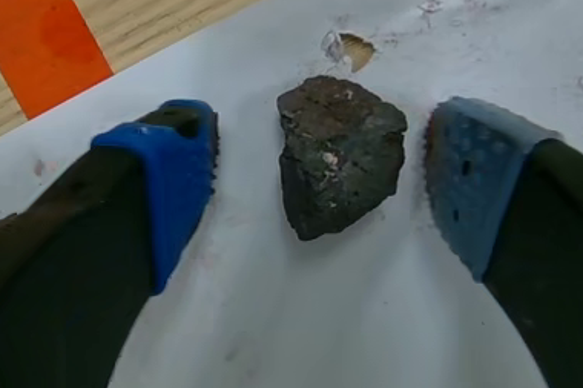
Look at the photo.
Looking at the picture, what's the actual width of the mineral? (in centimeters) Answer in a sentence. Side to side, the width of the mineral is about 2.2 cm.
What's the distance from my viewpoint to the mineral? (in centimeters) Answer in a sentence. The estimated depth of the mineral from the camera is 10.6 cm.
